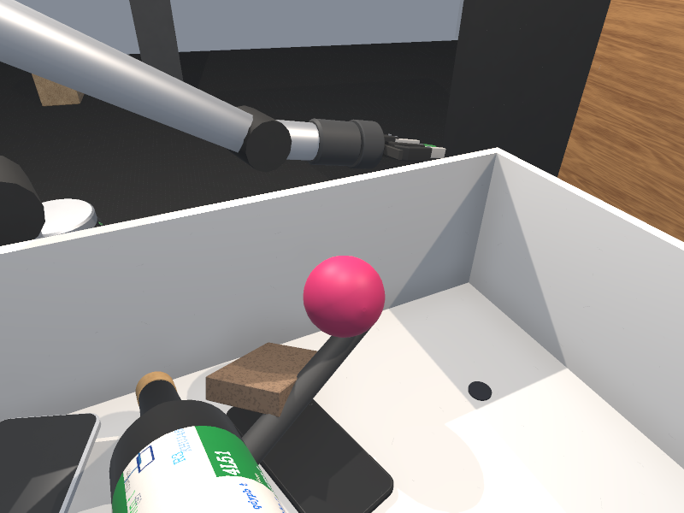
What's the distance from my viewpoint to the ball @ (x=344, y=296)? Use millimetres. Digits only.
356
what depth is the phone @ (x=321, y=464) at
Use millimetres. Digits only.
371
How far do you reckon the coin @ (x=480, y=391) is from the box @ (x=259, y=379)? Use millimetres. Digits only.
206
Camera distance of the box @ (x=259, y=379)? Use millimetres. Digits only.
372
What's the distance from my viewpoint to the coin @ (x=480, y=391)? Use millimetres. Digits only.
441
